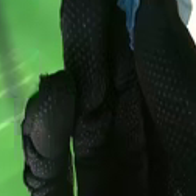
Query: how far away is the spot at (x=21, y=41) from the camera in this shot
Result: 1101 millimeters
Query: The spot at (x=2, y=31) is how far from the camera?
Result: 1057 millimeters
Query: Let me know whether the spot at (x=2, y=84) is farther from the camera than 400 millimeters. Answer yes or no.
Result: yes
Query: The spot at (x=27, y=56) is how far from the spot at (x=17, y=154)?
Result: 349 millimeters
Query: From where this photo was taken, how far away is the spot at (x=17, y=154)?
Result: 1140 millimeters
